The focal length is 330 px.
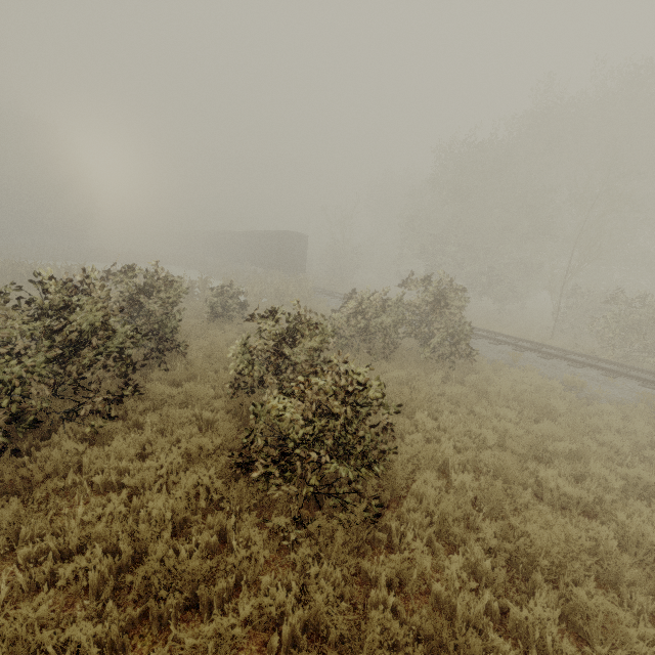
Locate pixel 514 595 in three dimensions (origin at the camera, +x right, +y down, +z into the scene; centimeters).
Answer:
(226, 323, 396)

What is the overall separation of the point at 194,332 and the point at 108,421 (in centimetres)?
738

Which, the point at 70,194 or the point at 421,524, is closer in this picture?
the point at 421,524

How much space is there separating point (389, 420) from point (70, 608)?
425 centimetres

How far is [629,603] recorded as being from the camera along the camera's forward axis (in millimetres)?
3959

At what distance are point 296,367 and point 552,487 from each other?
5.14 meters

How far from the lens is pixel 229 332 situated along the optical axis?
504 inches

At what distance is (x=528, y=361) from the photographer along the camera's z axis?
13.0 metres

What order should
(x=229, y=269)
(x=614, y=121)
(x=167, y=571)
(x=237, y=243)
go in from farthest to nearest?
(x=237, y=243), (x=229, y=269), (x=614, y=121), (x=167, y=571)

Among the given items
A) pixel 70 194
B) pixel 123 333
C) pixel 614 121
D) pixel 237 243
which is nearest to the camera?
pixel 123 333

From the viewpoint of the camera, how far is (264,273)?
30047 millimetres

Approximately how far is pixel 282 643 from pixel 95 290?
6.79 metres

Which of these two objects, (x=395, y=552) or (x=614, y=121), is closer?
(x=395, y=552)

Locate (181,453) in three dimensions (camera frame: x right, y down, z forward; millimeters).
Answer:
(-2527, 2190, 5676)

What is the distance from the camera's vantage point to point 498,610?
146 inches

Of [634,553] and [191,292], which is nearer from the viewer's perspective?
[634,553]

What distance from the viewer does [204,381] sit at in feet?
28.2

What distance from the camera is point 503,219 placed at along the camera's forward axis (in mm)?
24922

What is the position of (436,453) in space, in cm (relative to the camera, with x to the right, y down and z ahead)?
(216, 250, 648)

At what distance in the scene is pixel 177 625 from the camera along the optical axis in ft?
10.8

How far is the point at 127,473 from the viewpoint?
5.29 m
